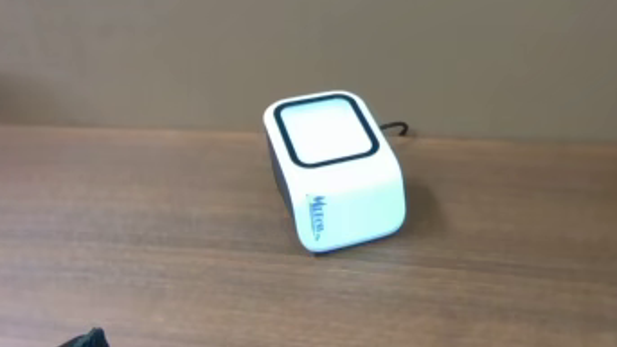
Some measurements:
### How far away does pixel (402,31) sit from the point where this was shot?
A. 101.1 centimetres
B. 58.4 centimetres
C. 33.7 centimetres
B

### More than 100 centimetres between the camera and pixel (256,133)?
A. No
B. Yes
A

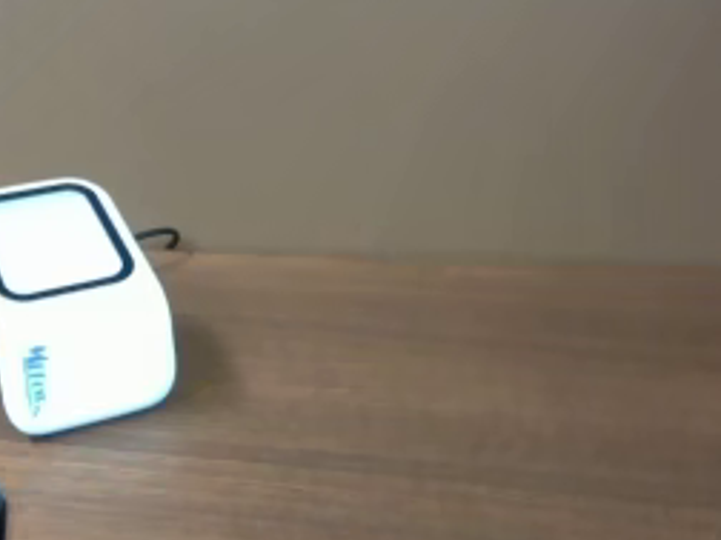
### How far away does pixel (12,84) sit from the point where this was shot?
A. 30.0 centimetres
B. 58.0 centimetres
B

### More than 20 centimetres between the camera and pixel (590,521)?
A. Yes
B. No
A

